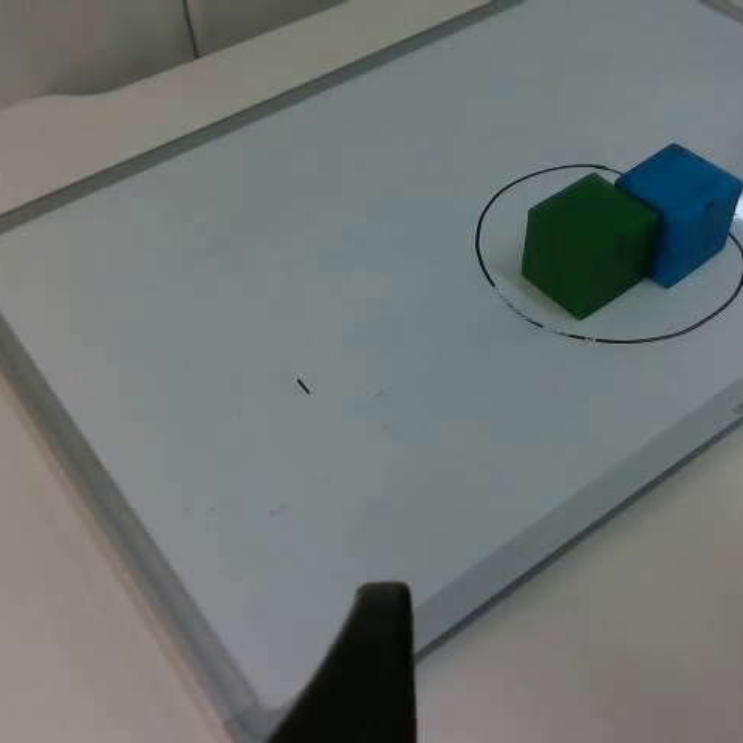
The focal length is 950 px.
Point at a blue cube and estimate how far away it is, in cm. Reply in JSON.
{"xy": [681, 211], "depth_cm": 50.9}
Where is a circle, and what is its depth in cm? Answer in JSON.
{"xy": [516, 302], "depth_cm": 53.8}
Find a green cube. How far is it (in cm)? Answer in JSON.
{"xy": [588, 246], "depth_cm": 49.7}
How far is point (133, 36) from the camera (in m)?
0.717
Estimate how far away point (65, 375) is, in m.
0.516
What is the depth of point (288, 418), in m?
0.489
